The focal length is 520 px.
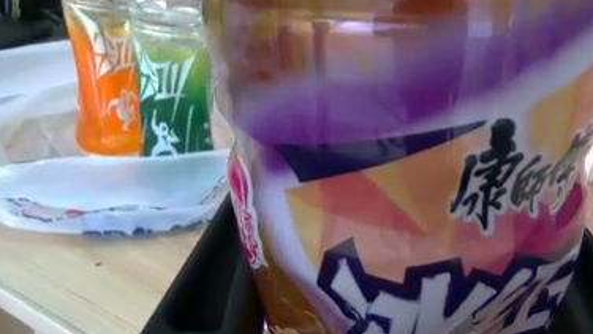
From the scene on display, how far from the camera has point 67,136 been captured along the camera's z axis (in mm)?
557

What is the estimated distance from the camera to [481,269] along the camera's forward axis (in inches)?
2.76

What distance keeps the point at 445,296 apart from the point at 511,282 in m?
0.010

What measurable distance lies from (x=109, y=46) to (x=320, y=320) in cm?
43.9

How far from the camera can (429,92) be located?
59 millimetres

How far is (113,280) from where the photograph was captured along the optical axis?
0.371m

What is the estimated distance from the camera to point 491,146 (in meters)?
0.062

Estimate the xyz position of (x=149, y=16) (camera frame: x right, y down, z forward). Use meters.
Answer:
(-0.105, -0.108, 0.395)

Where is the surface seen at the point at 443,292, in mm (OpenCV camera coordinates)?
(21, 18, 71)

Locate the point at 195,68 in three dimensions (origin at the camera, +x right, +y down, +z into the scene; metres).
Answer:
(-0.076, -0.075, 0.414)

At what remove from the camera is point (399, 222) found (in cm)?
6.7

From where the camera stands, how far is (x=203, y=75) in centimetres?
42.1

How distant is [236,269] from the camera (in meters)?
0.094

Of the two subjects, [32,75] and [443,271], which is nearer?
[443,271]

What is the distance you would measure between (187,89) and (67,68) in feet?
0.659

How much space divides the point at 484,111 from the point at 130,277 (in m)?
0.355

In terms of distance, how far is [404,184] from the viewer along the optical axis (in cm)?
6.5

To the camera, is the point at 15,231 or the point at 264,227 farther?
the point at 15,231

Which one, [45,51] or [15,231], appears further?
[45,51]

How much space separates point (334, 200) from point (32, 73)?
1.790 feet

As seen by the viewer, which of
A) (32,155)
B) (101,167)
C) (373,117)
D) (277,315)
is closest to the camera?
(373,117)

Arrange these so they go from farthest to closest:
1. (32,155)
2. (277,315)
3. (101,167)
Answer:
(32,155) > (101,167) > (277,315)

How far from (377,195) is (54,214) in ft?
1.280
